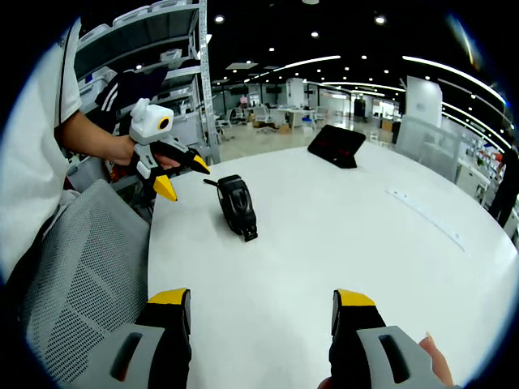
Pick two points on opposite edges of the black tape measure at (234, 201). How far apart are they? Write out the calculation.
Actual span: about 11.7 cm
Endpoints: (222, 178), (255, 238)
Span in pixels = sqrt((255 - 222)^2 + (238 - 178)^2) = 68 px
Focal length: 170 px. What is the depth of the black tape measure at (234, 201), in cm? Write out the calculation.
Distance from the camera = focal length * actual span / span in pixels = 170 * 11.7 / 68 = 29.2 cm
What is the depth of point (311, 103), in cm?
501.9
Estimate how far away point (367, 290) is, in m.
0.17
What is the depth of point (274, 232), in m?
0.29
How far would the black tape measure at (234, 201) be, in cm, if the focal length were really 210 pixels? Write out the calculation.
Distance from the camera = focal length * actual span / span in pixels = 210 * 11.7 / 68 = 36.1 cm
